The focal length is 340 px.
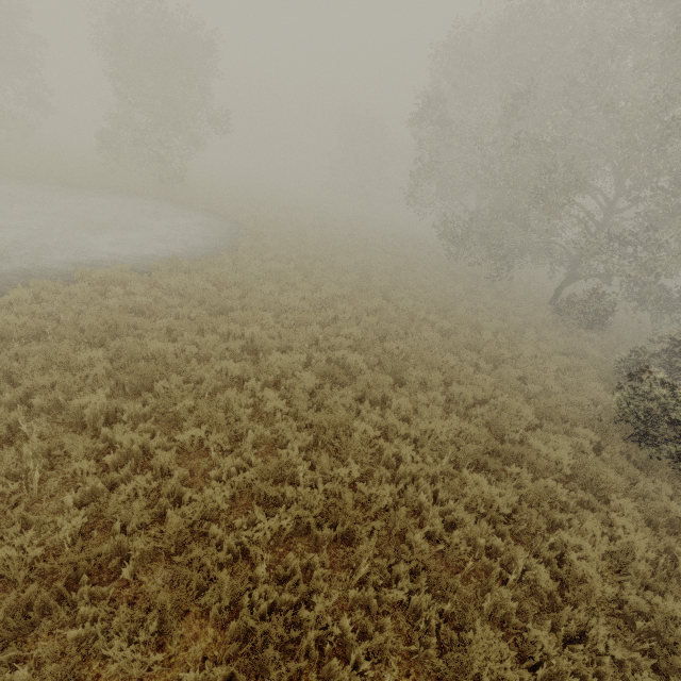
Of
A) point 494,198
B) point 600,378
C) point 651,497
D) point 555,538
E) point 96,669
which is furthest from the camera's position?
point 494,198

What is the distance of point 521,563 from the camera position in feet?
16.7

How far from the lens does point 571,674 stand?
4188 millimetres

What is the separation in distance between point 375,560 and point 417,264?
64.7ft

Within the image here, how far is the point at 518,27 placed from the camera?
1917 cm

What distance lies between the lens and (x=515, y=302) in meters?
20.0

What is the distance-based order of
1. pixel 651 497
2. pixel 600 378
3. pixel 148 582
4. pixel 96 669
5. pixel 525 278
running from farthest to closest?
1. pixel 525 278
2. pixel 600 378
3. pixel 651 497
4. pixel 148 582
5. pixel 96 669

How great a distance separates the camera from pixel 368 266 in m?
19.2

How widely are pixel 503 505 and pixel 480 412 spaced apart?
2758 mm

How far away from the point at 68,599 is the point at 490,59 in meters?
28.6

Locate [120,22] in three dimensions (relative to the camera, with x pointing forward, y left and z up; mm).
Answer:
(21484, 13864, 20041)

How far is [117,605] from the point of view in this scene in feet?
12.6

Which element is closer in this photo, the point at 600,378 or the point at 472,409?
the point at 472,409

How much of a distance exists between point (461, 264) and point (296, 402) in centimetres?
2442

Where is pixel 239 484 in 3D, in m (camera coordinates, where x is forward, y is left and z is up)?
(5.45, 1.61, -2.31)

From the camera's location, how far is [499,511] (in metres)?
5.91

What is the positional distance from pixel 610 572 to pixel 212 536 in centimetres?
607

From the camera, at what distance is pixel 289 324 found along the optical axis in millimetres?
10703

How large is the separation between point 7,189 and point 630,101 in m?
28.6

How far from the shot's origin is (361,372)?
9188 mm

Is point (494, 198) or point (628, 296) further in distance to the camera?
point (494, 198)

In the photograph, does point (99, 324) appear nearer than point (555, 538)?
No

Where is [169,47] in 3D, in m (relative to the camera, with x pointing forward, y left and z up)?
(21.05, 10.56, 18.12)
